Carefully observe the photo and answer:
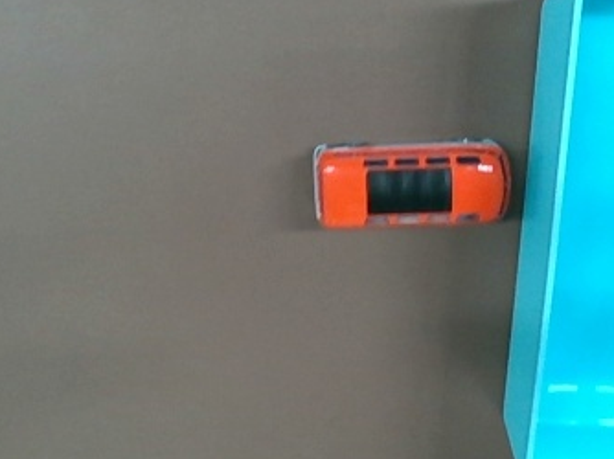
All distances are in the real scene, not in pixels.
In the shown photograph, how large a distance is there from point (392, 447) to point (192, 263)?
195 mm

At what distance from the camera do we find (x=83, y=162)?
0.472 m

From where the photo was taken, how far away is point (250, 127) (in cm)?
46.3

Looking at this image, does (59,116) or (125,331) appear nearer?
(59,116)

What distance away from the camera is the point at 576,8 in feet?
1.115

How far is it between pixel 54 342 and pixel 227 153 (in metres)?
0.181

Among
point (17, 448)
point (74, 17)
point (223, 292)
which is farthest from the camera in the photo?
point (17, 448)

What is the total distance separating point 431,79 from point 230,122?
131mm

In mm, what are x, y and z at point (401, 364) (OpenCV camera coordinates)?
(67, 95, 495)

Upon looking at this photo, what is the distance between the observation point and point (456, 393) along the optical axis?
498 mm

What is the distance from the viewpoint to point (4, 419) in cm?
51.6

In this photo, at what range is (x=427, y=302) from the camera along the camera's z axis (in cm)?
48.5

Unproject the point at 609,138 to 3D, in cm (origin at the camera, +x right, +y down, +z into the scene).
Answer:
(19.8, -6.0, 45.6)

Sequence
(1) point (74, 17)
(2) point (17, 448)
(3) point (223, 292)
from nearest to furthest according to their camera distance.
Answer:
(1) point (74, 17) < (3) point (223, 292) < (2) point (17, 448)

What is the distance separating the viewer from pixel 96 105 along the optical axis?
46.4 cm

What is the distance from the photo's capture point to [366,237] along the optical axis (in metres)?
0.476

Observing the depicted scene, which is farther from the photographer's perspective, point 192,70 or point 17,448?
point 17,448

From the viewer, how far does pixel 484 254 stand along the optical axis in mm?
476

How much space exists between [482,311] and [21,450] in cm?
34.6

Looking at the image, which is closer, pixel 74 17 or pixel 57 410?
pixel 74 17

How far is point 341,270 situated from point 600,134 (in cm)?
19.3

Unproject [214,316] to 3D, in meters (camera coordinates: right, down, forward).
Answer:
(-0.063, 0.060, 0.492)
